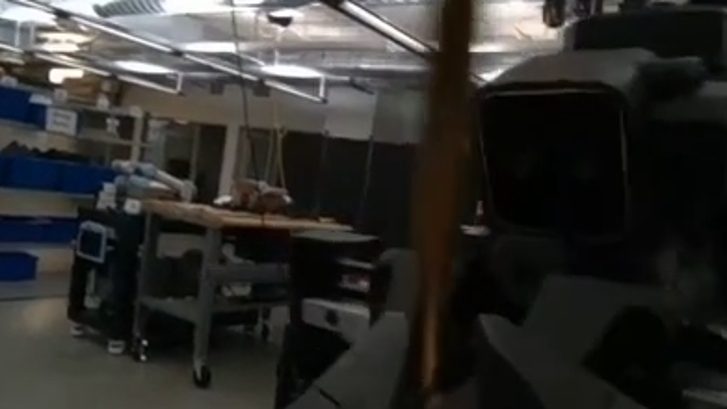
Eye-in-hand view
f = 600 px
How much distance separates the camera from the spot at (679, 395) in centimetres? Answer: about 12 cm
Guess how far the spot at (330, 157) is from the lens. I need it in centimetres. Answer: about 518 cm
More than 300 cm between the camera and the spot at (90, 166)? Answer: yes
